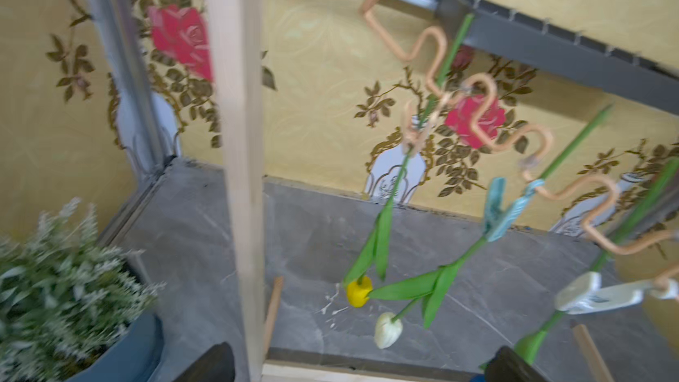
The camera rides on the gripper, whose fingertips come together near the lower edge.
In the left-right direction, the white clip seen at column 599, row 294 is displaced from the claw by 187 millimetres right.
The forward offset of the blue clip seen at column 501, row 213 from the gripper's fingertips along the tool axis is 148 millimetres.
Aligning the TCP with the potted bushy plant seen at column 45, row 273 requires a shift to the left.
The blue clip seen at column 501, row 213 lies to the gripper's right.
The forward distance from the fingertips along the tool axis to the potted bushy plant seen at column 45, row 273 is 124 millimetres.
The fingertips would come level with the white clip seen at column 599, row 294 after a forward move of 96 millimetres.
